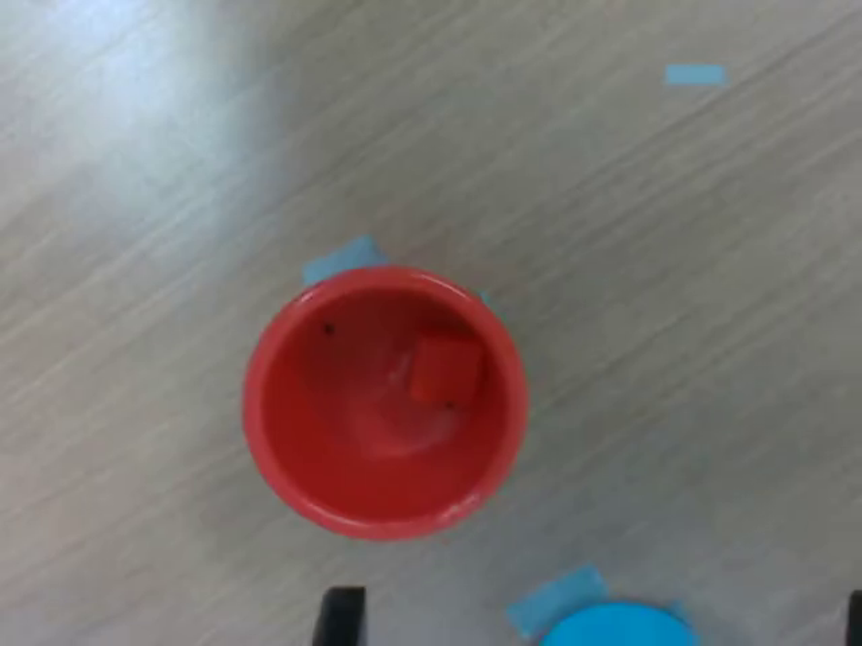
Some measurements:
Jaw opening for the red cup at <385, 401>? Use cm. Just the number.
9.5
